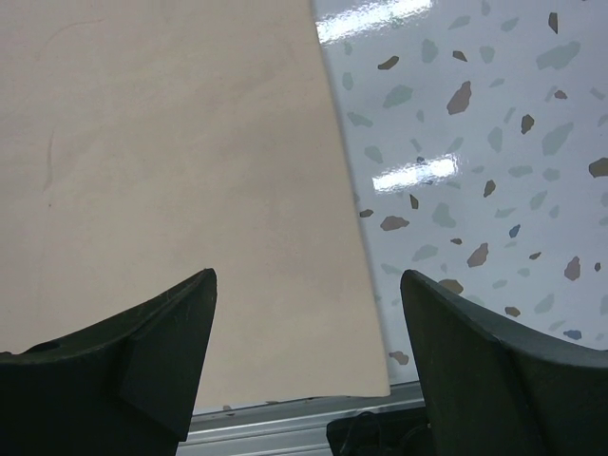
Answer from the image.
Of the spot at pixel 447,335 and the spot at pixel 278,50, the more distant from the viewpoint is the spot at pixel 278,50.
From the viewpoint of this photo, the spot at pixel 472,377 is 84 millimetres away.
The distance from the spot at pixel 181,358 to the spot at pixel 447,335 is 76 millimetres.
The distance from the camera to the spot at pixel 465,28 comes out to 233 millimetres.
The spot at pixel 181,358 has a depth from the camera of 109 millimetres.
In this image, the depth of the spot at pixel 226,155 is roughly 273 millimetres.
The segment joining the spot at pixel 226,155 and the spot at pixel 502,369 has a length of 240 millimetres.
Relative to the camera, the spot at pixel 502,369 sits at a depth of 71 millimetres.
